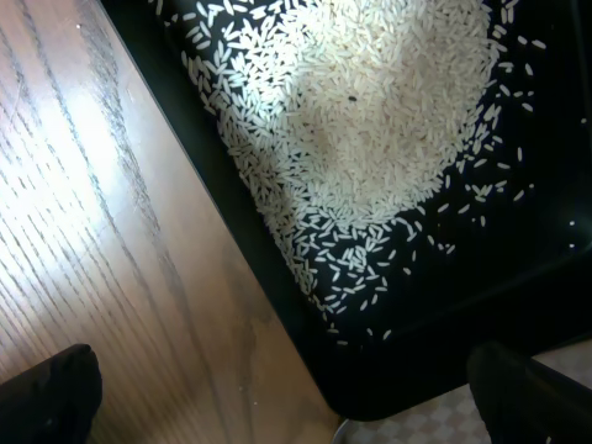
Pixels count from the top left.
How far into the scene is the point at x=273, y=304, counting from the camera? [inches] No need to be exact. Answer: Roughly 8in
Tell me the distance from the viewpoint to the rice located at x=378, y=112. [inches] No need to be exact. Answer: Roughly 7in
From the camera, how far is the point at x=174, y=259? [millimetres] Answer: Roughly 201mm
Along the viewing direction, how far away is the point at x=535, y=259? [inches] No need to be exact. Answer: Roughly 9in
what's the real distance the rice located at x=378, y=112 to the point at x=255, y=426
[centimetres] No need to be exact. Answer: Roughly 20cm
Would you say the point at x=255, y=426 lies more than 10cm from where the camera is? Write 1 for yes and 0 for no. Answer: 1
